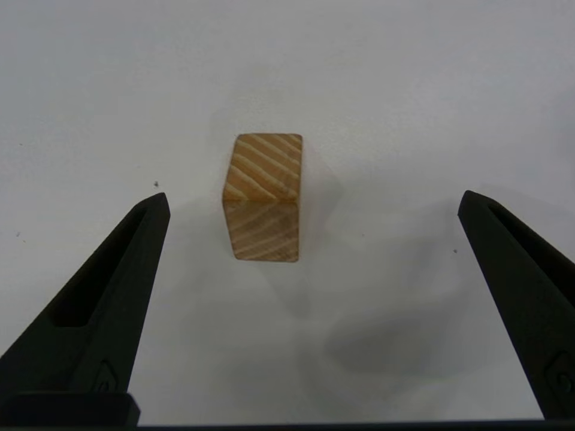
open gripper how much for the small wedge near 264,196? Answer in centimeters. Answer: 2.5 centimeters
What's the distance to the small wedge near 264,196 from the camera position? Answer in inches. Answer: 4.9 inches
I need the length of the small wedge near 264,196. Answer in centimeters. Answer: 4.7 centimeters
